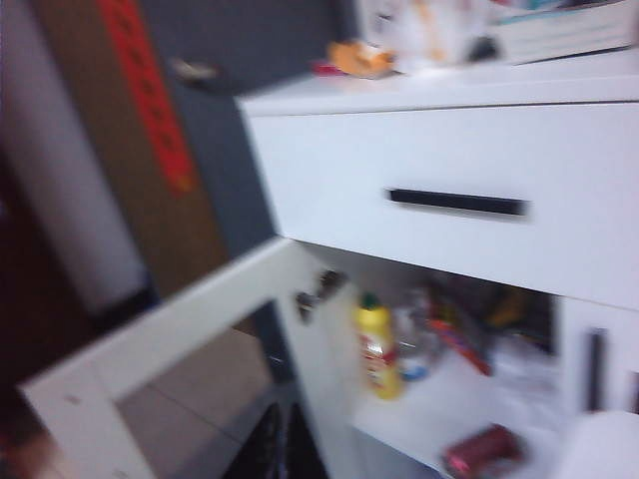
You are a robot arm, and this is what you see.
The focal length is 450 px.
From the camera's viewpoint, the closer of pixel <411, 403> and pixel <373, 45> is pixel <373, 45>.
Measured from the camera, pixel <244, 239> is 1.424 m away.
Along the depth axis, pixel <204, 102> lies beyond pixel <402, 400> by 0.362 m.
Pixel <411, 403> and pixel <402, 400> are 0.019 m apart.
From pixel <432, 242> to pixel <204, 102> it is 0.945 m.
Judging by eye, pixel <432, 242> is 0.521 m from the camera.
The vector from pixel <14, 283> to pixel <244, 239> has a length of 1.104 m.
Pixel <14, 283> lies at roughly 1.846 m from the camera.
